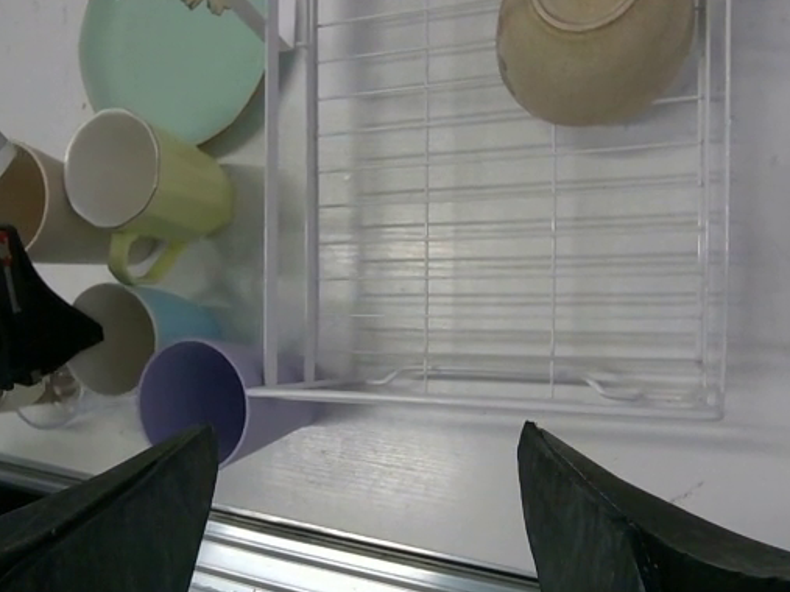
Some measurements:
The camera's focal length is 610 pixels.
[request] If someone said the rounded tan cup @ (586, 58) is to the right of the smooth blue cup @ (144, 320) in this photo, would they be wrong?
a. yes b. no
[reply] b. no
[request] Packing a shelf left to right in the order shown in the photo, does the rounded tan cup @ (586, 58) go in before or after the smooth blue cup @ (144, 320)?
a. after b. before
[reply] a. after
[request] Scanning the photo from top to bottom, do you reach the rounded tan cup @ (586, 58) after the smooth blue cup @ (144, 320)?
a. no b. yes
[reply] a. no
